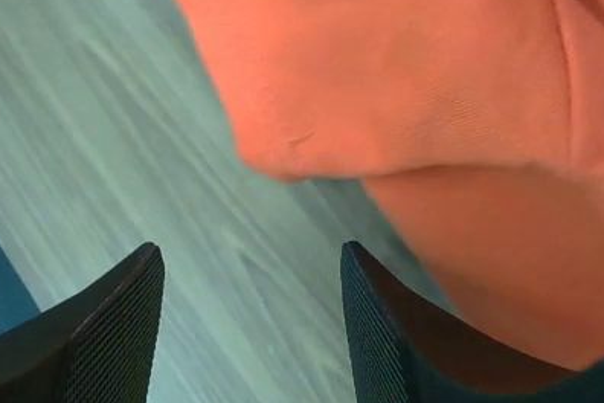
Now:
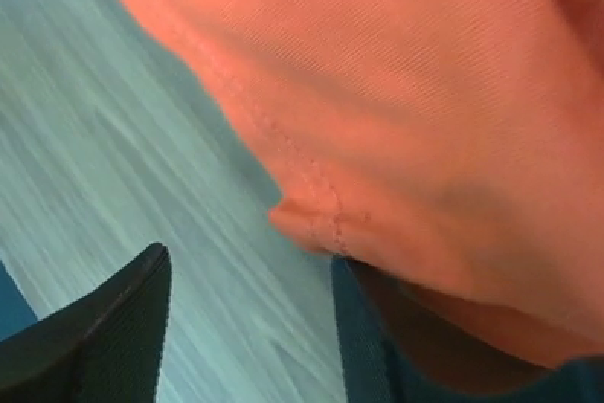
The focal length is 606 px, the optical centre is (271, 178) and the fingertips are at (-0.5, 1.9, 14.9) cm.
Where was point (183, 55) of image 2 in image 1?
out of view
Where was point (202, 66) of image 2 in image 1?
out of view
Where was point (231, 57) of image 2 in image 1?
out of view
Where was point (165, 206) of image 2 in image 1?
[142, 130]
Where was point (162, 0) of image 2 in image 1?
out of view
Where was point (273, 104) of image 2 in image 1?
[241, 9]
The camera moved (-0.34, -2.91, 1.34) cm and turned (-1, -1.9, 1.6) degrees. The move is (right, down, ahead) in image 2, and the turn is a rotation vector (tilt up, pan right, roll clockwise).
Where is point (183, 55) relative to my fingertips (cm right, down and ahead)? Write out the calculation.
In image 1: out of view, so can't triangulate
Depth by eye ≈ 14.9 cm
Right of the camera = (x − centre x) × depth ÷ focal length = (183 − 271) × 14.9 ÷ 606 = -2.2 cm
Down from the camera = (y − centre y) × depth ÷ focal length = (55 − 178) × 14.9 ÷ 606 = -3.0 cm
Offset = (right, down, depth) − fingertips = (-2.2, -3.0, 14.9) − (-0.5, 1.9, 14.9) = (-1.7, -4.9, 0.0) cm
Would closing now pinch that exact spot? no
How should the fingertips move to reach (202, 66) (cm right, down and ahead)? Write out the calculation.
In image 1: out of view, so can't triangulate
Depth by eye ≈ 14.6 cm
Right of the camera = (x − centre x) × depth ÷ focal length = (202 − 271) × 14.6 ÷ 606 = -1.7 cm
Down from the camera = (y − centre y) × depth ÷ focal length = (66 − 178) × 14.6 ÷ 606 = -2.7 cm
Offset = (right, down, depth) − fingertips = (-1.7, -2.7, 14.6) − (-0.5, 1.9, 14.9) = (-1.2, -4.6, -0.3) cm
Would closing now pinch that exact spot? no
